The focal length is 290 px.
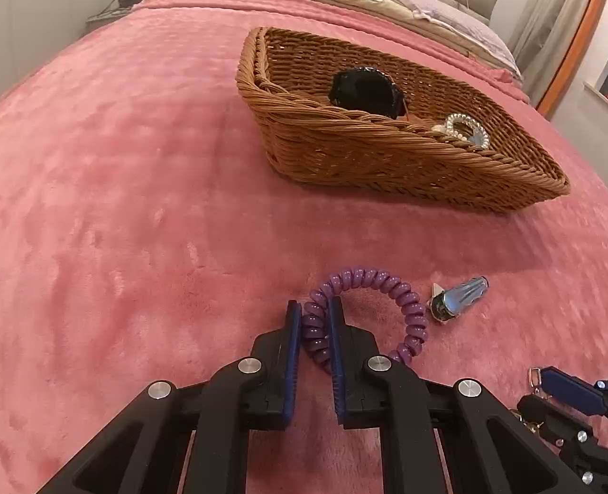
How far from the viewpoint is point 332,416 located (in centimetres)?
10.0

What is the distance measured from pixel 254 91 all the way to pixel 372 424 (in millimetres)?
131

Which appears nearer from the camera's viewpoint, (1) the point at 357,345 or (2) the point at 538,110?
(1) the point at 357,345

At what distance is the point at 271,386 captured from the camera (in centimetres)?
7.2

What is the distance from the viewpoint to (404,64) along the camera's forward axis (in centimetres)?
24.8

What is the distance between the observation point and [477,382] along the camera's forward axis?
0.07 m

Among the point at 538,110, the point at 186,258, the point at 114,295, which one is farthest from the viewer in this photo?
the point at 538,110

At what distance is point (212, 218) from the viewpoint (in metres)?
0.14

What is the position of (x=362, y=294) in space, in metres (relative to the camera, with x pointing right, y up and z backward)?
(0.028, -0.023, -0.138)

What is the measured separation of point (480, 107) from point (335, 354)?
33.9 cm

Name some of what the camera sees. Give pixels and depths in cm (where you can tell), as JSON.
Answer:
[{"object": "pearl bracelet", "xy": [463, 129]}, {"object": "wicker basket", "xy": [410, 160], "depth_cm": 15.1}, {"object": "purple spiral hair tie", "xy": [382, 285]}, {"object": "silver hair clip", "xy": [458, 300], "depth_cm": 13.8}]

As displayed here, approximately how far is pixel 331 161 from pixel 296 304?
0.08m

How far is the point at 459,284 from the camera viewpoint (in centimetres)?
14.8

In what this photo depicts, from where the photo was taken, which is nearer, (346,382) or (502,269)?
(346,382)

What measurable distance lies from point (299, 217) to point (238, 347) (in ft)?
0.26

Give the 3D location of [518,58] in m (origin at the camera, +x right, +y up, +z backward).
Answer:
(1.591, 1.401, -1.386)

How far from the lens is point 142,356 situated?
0.10 metres

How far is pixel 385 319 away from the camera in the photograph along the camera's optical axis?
133 millimetres
